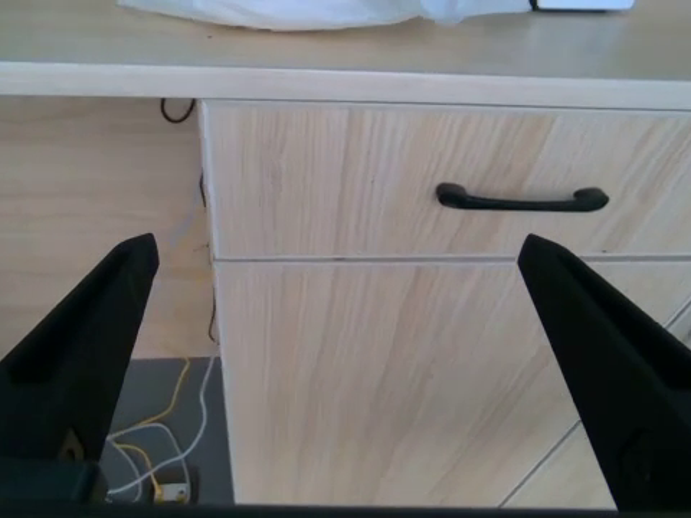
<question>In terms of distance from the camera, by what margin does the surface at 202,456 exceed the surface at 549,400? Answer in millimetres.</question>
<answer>508 mm</answer>
